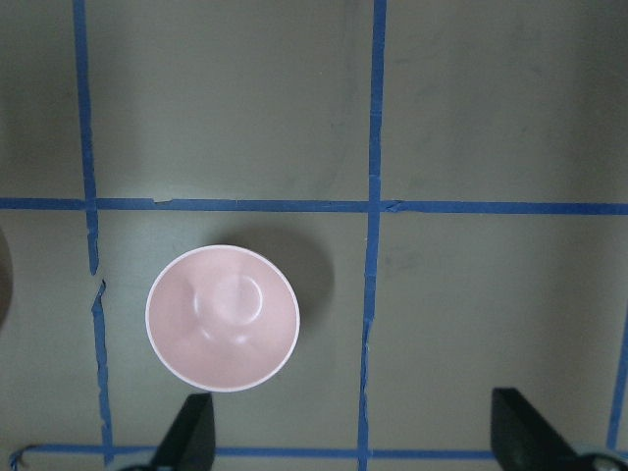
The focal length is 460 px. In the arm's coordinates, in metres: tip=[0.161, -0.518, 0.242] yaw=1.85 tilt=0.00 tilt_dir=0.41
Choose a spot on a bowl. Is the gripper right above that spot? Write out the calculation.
Bowl: at (223, 321)
Going straight down, the gripper lands at: (331, 272)
Error right in the image ≈ -0.098 m
Error up in the image ≈ -0.042 m
Image right, in the arm's axes = (cos(yaw), sin(yaw)) = (cos(1.85), sin(1.85)) = (-0.276, 0.961)
Image up, in the arm's axes = (-sin(yaw), cos(yaw)) = (-0.961, -0.276)
Move = error right × image right + error up × image up = -0.098 × (-0.276, 0.961) + (-0.042) × (-0.961, -0.276) = (0.067, -0.083) m
Target = tip + move = (0.161, -0.518) + (0.067, -0.083) = (0.228, -0.601) m
Distance to move = √(0.067² + (-0.083)²) = 0.107 m
Lined up (within 0.02 m)? 0.107 ≥ 0.02, so no
